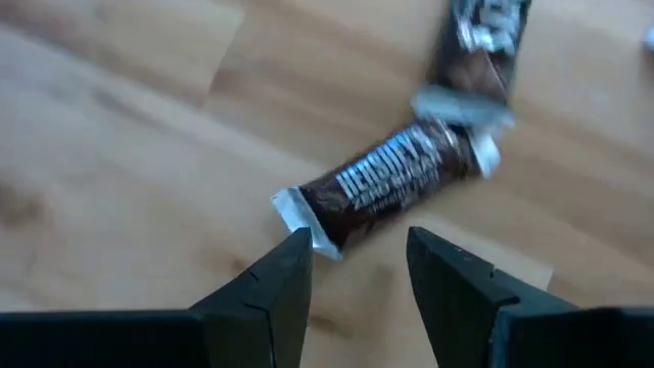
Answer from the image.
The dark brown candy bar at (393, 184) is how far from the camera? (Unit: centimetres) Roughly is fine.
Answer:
11 centimetres
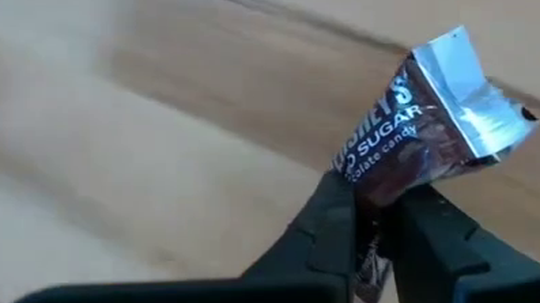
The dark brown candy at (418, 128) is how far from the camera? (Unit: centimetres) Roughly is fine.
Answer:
9 centimetres
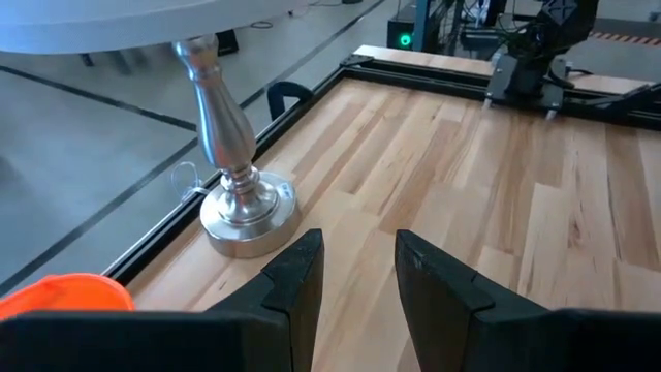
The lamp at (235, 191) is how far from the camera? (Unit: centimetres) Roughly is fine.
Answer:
40 centimetres
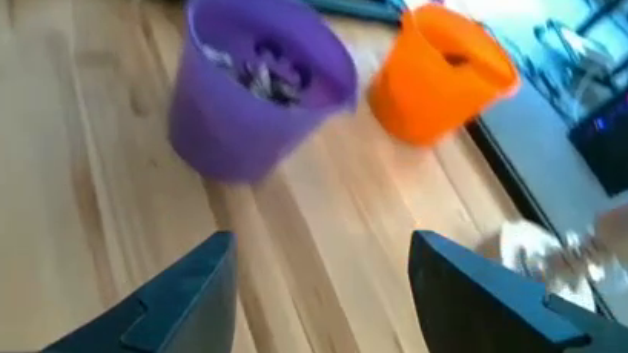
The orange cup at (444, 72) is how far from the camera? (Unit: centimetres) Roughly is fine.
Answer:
53 centimetres
